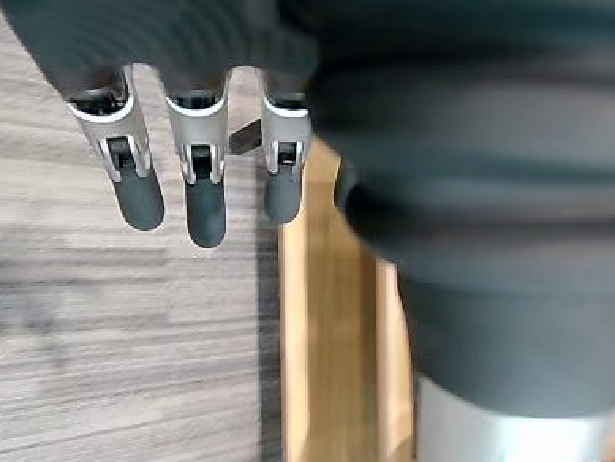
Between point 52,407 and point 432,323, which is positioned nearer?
point 432,323

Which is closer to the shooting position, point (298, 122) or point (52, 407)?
point (298, 122)

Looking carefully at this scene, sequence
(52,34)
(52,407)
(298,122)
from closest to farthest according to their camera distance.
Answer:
(52,34), (298,122), (52,407)

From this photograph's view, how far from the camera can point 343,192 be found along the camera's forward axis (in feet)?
0.280

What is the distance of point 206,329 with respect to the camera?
62.2 cm

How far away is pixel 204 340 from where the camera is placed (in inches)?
24.36

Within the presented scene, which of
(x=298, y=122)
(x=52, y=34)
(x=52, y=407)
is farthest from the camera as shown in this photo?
(x=52, y=407)

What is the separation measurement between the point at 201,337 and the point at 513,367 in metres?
0.568

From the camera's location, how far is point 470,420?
93 millimetres

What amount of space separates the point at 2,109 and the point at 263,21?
21.11 inches

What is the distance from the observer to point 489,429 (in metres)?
0.092

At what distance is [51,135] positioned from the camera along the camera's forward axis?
0.520 meters

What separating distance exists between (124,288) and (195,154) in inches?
18.08

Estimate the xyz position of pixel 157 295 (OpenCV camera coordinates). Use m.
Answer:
(-0.189, 0.079, 0.581)

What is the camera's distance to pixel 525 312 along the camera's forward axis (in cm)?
8.3

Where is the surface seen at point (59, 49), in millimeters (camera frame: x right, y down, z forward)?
(-40, -29, 76)

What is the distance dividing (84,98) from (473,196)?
0.077 m

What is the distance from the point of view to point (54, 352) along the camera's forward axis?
0.498 metres

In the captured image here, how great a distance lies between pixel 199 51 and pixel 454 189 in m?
0.045

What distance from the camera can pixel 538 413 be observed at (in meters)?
0.095

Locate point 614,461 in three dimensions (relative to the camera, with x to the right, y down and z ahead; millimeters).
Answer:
(182, 138, 295)

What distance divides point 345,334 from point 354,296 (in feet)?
0.170
